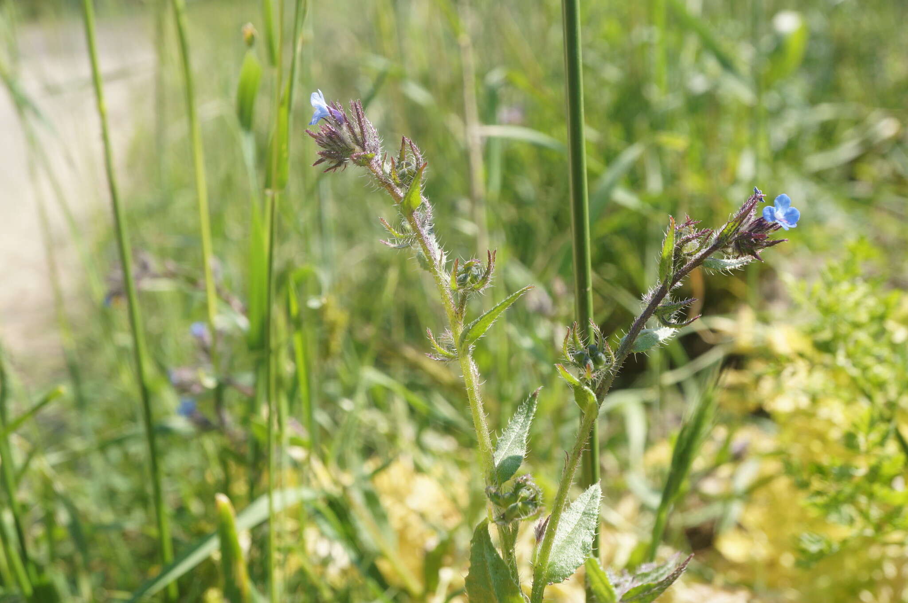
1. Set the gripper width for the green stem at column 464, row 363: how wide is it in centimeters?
0.3 cm
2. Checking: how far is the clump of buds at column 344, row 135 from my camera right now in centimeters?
21.9 cm
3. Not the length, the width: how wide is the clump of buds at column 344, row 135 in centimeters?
1.6 cm
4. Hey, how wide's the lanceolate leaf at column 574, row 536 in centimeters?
0.8 cm
